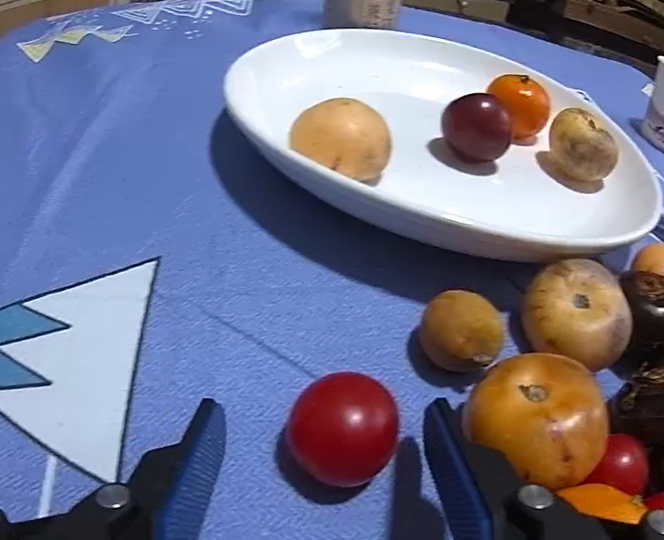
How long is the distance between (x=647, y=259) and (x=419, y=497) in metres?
0.157

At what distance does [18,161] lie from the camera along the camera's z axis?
21.1 cm

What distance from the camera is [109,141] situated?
229 mm

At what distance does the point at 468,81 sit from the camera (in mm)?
317

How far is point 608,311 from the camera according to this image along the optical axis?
136 millimetres

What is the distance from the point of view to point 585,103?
0.911ft

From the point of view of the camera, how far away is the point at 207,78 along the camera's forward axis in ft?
0.974

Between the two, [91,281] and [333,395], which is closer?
[333,395]

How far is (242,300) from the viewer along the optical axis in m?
0.161

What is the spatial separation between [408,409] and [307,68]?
23.0 centimetres

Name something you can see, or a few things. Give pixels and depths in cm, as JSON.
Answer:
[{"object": "red tomato", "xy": [343, 427], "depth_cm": 10.7}, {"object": "dark red plum", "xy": [476, 126], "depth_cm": 21.3}, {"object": "white oval plate", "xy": [402, 56], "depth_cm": 31.7}]

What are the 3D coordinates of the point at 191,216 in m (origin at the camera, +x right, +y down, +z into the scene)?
(-0.061, -0.024, 0.191)

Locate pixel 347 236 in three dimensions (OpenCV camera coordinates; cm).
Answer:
(0.7, -1.4, 19.1)

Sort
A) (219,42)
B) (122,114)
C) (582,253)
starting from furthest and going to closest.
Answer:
(219,42)
(122,114)
(582,253)

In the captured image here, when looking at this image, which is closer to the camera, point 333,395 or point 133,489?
point 133,489

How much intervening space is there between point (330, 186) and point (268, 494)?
0.106 meters

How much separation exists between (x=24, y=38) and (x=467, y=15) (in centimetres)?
118.6

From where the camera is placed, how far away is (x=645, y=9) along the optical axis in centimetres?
97.8
